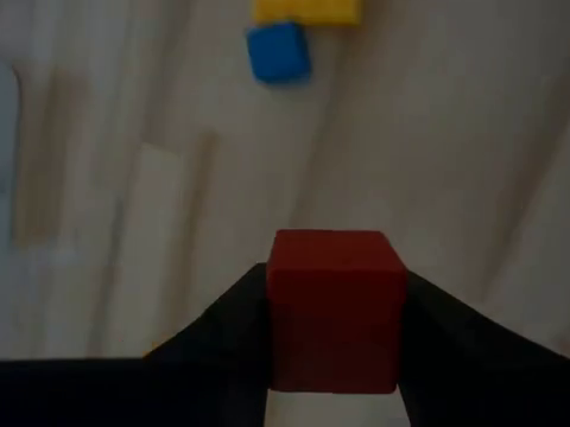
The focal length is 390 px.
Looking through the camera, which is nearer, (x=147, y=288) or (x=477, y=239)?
(x=477, y=239)

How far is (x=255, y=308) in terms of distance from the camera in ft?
0.251

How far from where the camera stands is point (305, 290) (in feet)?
0.261

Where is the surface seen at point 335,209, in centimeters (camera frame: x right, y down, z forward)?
(3.5, -0.3, 26.4)

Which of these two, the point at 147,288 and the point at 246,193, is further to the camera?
the point at 147,288

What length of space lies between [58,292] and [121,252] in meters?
0.091

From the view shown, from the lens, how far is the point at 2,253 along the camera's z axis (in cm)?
38.0

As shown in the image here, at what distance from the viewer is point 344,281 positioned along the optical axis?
0.079 metres

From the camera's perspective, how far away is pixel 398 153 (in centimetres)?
24.4

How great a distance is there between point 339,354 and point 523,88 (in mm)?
210

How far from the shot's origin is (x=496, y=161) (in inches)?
8.92

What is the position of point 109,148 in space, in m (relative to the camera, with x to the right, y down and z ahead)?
(-0.143, -0.053, 0.318)

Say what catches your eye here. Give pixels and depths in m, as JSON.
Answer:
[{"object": "red block", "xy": [337, 305], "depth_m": 0.080}]

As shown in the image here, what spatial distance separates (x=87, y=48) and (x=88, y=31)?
0.012 meters

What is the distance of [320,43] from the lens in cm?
24.9

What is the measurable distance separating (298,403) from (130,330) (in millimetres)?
161

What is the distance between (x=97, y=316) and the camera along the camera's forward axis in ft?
1.160

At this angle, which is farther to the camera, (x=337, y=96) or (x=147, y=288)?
(x=147, y=288)
